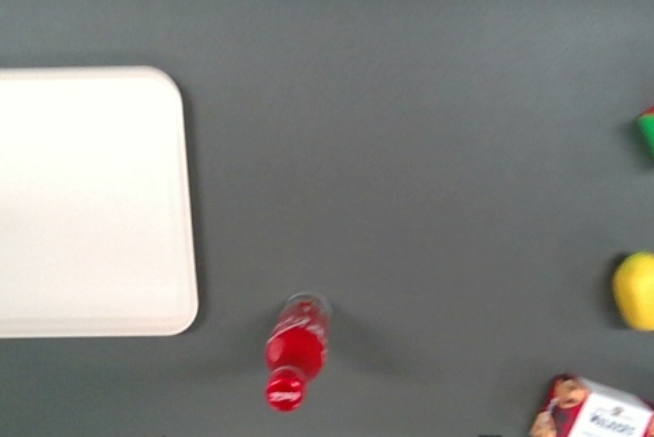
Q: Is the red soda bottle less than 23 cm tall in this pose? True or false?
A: True
